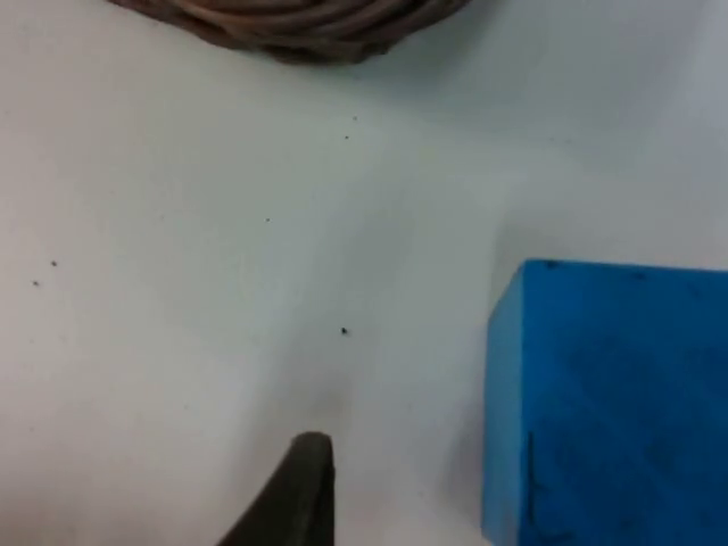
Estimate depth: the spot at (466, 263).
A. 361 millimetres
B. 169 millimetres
B.
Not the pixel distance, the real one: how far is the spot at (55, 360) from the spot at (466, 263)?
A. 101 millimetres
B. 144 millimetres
A.
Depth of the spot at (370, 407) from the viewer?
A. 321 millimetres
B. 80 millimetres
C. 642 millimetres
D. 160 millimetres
D.
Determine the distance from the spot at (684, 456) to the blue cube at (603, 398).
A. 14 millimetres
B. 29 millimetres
A.
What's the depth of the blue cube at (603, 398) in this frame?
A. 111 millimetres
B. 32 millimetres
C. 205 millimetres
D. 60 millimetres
A.
